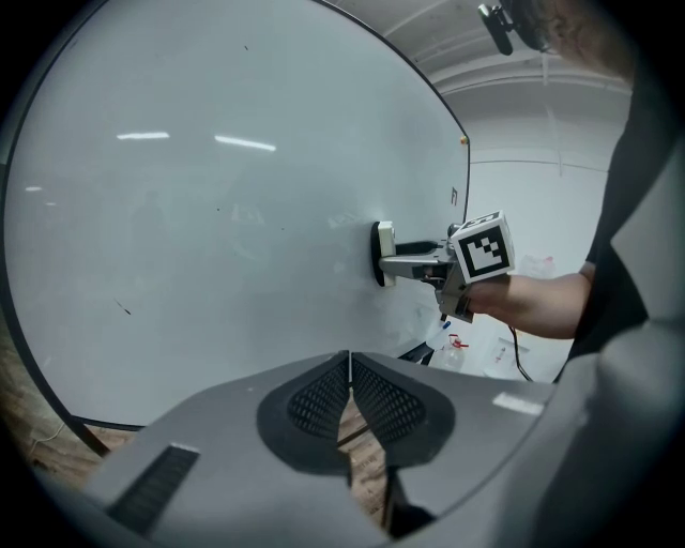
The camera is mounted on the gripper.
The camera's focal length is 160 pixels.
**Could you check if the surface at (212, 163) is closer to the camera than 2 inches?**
no

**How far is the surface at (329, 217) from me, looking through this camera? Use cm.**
23.3 centimeters

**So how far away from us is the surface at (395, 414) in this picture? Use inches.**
2.6 inches

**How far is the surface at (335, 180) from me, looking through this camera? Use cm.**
22.3 centimeters

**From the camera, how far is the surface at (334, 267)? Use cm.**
26.0 centimeters

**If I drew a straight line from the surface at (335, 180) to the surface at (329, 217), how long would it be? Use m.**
0.058 meters

